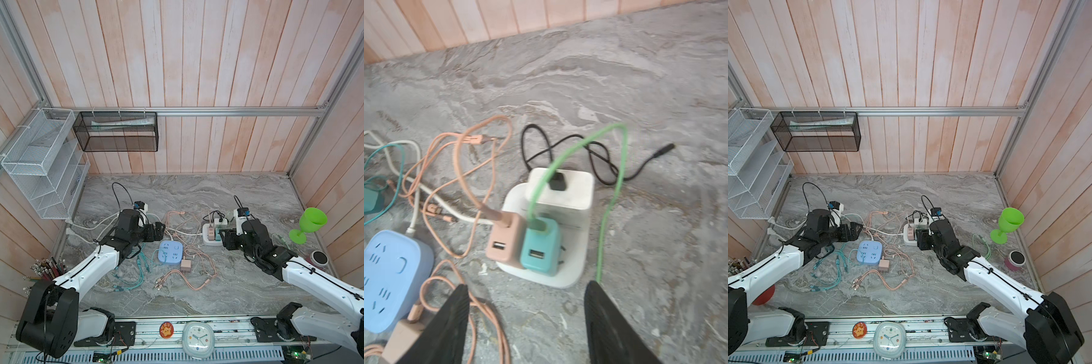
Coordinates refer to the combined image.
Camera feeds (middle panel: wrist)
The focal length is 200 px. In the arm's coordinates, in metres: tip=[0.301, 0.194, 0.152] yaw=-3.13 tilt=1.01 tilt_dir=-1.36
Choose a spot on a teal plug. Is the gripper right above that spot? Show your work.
Teal plug: pixel (539, 252)
Where the gripper would land: (561, 297)
Error right in the picture ≈ -0.005 m
Error up in the picture ≈ 0.029 m
Picture right, in the arm's axes = (cos(yaw), sin(yaw)) = (cos(-3.13), sin(-3.13)) = (-1.000, -0.012)
Picture up, in the arm's axes = (-sin(yaw), cos(yaw)) = (0.012, -1.000)
Move = error right · picture right + error up · picture up = -0.005 · (-1.000, -0.012) + 0.029 · (0.012, -1.000) = (0.005, -0.029) m
New position = tip + move = (0.301, 0.194) + (0.005, -0.029) = (0.306, 0.165) m
Distance to move = √(0.005² + (-0.029)²) = 0.029 m
Lined up (within 0.02 m)? 0.029 ≥ 0.02, so no
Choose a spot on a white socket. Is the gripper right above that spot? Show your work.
White socket: pixel (575, 252)
Where the gripper would land: (561, 297)
Error right in the picture ≈ 0.021 m
Error up in the picture ≈ 0.036 m
Picture right, in the arm's axes = (cos(yaw), sin(yaw)) = (cos(-3.13), sin(-3.13)) = (-1.000, -0.012)
Picture up, in the arm's axes = (-sin(yaw), cos(yaw)) = (0.012, -1.000)
Move = error right · picture right + error up · picture up = 0.021 · (-1.000, -0.012) + 0.036 · (0.012, -1.000) = (-0.021, -0.036) m
New position = tip + move = (0.301, 0.194) + (-0.021, -0.036) = (0.280, 0.158) m
Distance to move = √((-0.021)² + (-0.036)²) = 0.042 m
Lined up (within 0.02 m)? 0.042 ≥ 0.02, so no
